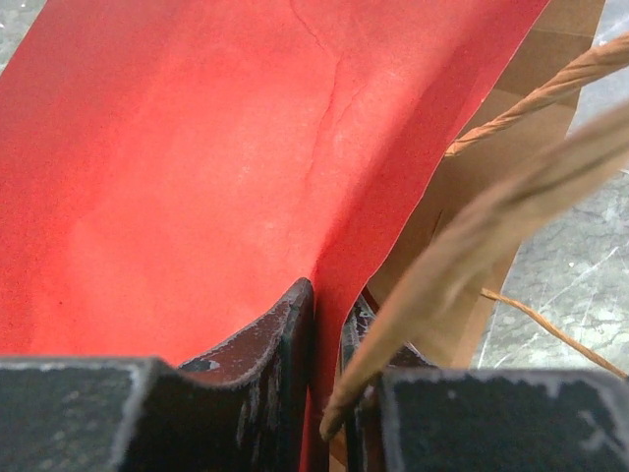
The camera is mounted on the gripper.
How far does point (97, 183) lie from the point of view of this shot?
Approximately 256 mm.
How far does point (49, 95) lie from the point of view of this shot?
Approximately 248 mm.
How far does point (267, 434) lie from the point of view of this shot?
Approximately 68 mm.
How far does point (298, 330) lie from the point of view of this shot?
Approximately 107 mm.
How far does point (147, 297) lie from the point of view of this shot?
Approximately 250 mm.
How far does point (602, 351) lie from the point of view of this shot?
Approximately 331 mm.
